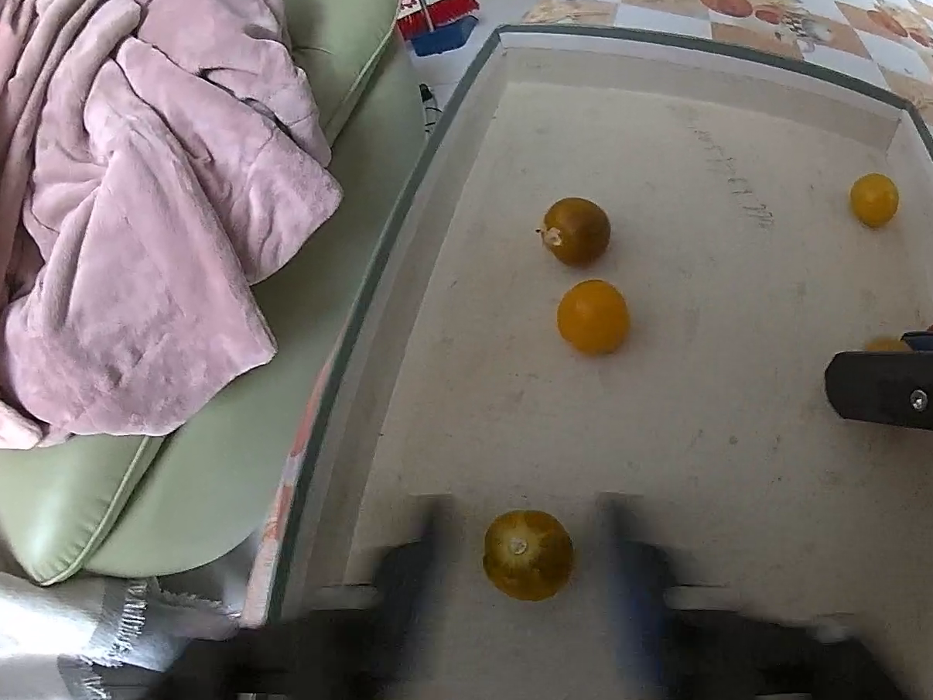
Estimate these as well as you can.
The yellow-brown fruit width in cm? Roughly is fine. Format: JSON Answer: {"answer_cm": 2}
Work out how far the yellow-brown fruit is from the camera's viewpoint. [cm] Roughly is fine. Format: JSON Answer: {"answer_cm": 11}
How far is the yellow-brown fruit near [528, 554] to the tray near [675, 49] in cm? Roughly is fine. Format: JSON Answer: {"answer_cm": 21}
